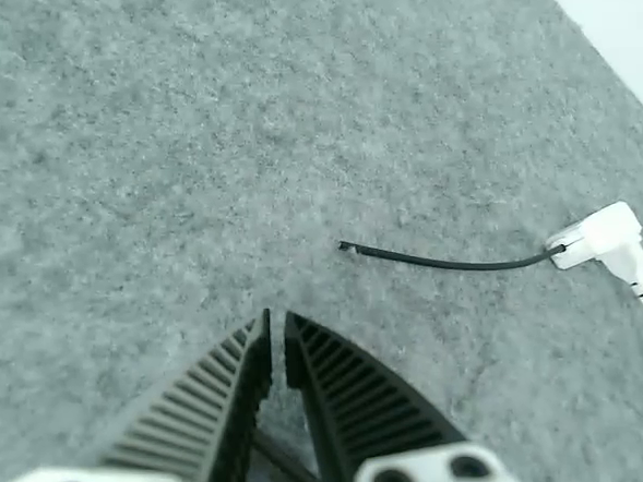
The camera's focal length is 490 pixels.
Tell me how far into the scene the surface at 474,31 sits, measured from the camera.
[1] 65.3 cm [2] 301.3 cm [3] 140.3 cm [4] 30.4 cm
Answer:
[4] 30.4 cm
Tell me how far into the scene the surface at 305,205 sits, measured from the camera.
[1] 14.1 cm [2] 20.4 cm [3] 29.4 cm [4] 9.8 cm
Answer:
[2] 20.4 cm
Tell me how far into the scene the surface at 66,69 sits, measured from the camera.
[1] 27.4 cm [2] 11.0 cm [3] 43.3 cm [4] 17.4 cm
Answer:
[4] 17.4 cm
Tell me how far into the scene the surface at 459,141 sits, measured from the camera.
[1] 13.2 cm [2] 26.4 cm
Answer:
[2] 26.4 cm
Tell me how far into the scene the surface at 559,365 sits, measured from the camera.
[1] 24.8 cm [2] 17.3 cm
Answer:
[1] 24.8 cm
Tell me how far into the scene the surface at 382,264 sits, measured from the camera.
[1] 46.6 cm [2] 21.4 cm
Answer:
[2] 21.4 cm
